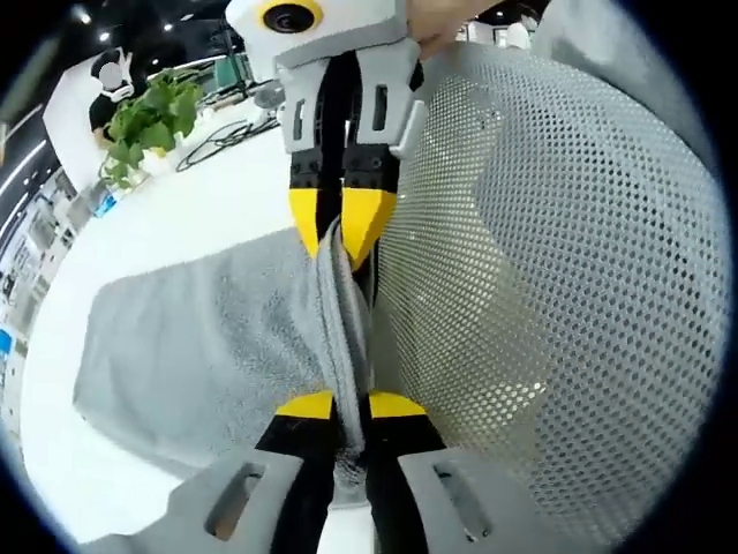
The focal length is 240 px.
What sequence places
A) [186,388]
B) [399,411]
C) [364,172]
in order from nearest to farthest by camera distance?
[399,411]
[364,172]
[186,388]

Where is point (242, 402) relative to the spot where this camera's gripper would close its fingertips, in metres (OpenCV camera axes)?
(-0.070, 0.025, 0.001)

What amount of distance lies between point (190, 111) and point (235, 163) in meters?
0.316

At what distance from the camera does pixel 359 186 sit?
0.372 feet

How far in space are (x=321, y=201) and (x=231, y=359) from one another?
0.114m

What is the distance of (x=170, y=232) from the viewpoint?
26.3 cm

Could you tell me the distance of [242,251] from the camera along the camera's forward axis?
0.610 ft

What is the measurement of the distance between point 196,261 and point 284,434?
0.639 feet

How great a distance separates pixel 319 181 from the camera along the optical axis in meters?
0.124

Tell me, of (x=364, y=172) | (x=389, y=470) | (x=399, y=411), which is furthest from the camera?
(x=364, y=172)

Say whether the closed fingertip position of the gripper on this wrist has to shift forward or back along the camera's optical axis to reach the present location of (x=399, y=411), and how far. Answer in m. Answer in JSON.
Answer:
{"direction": "back", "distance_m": 0.039}

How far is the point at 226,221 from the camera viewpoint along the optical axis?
25.0 centimetres

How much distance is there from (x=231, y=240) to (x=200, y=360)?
130mm

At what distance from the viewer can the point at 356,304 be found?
0.119 metres

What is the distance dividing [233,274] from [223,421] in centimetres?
11.1

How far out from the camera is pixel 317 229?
0.133m

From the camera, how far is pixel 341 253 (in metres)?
0.127

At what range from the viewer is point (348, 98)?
122 millimetres

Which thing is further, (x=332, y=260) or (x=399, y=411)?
(x=332, y=260)

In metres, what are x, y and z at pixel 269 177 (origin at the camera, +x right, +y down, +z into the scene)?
(-0.126, -0.143, 0.301)

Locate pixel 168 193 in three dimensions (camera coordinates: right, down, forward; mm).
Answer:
(-389, -177, 361)

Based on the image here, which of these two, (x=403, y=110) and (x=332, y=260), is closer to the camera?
(x=403, y=110)

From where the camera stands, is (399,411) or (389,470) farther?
(399,411)

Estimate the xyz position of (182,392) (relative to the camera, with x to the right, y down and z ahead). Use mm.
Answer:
(-130, 82, 130)

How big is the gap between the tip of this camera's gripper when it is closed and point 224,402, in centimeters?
9.0

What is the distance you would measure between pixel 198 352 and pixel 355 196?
155 millimetres

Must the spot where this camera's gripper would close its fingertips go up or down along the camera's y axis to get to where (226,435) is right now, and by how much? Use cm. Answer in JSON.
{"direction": "down", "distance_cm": 4.7}
